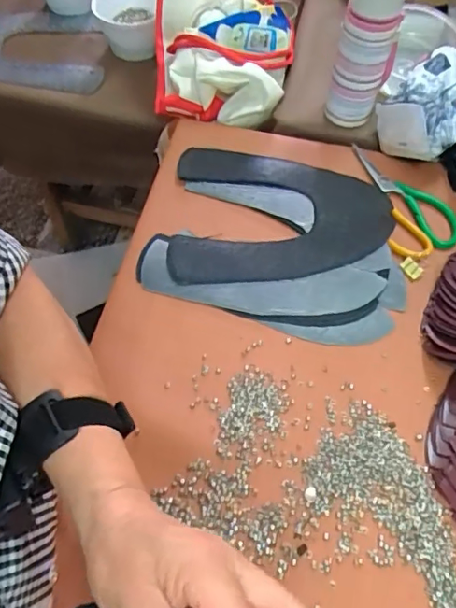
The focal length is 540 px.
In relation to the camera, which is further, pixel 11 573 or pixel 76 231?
pixel 76 231

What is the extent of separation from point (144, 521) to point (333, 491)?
27.6cm

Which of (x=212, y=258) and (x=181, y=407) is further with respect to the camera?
(x=212, y=258)

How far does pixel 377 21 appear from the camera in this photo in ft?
1.996

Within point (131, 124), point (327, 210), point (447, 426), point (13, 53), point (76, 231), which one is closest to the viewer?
point (447, 426)

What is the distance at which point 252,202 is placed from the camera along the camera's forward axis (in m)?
0.677

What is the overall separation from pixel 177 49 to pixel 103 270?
81.4cm

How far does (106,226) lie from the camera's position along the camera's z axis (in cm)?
150.4

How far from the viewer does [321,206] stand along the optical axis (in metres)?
0.672

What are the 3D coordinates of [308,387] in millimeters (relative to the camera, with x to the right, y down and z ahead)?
(84, 86, 565)

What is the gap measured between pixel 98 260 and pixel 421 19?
0.999 metres

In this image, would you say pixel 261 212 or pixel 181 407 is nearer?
pixel 181 407

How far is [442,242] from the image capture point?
0.654m

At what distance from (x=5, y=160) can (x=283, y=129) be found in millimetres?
477

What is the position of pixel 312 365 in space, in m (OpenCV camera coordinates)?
(0.090, 0.065, 0.577)

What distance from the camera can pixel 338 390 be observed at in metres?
0.564

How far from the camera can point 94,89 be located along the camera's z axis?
2.832 ft

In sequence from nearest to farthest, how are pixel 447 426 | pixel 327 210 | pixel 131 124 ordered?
1. pixel 447 426
2. pixel 327 210
3. pixel 131 124

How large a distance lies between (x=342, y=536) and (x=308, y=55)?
0.784m

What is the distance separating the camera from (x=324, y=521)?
0.499 m

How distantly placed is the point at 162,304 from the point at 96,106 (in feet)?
1.354

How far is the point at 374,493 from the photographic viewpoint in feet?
1.669

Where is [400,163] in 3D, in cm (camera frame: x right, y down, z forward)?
(23.2, -18.9, 71.8)
